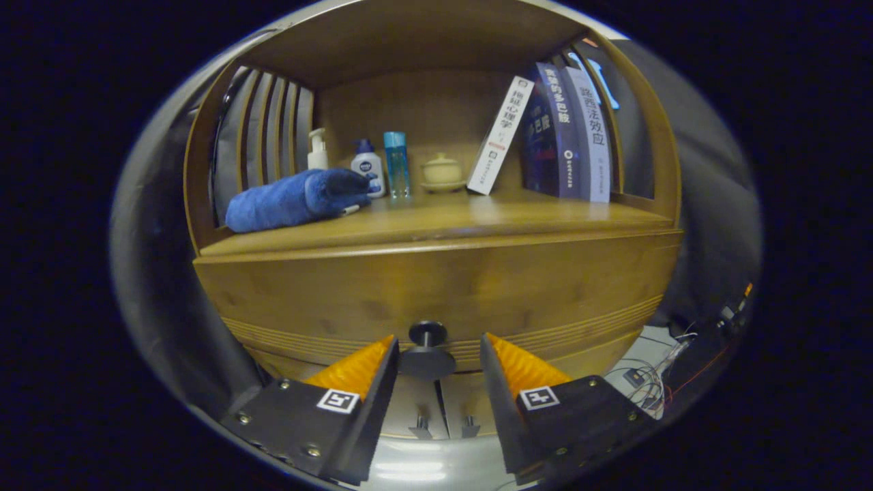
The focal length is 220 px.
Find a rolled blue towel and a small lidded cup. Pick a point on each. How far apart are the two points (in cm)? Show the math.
Rolled blue towel: pixel (297, 198), depth: about 18.3 cm
Small lidded cup: pixel (442, 171), depth: about 35.0 cm
Gap across the image: about 17.5 cm
Depth gap = 35.0 - 18.3 = 16.7 cm
Total distance = sqrt(gap across the image^2 + depth gap^2) = sqrt(17.5^2 + 16.7^2) = 24.2 cm
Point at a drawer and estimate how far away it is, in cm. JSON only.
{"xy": [436, 286], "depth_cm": 14.5}
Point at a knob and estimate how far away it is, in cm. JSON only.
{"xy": [427, 351], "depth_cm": 11.5}
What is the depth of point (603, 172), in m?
0.22
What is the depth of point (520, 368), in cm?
9.4
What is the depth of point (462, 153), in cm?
43.6
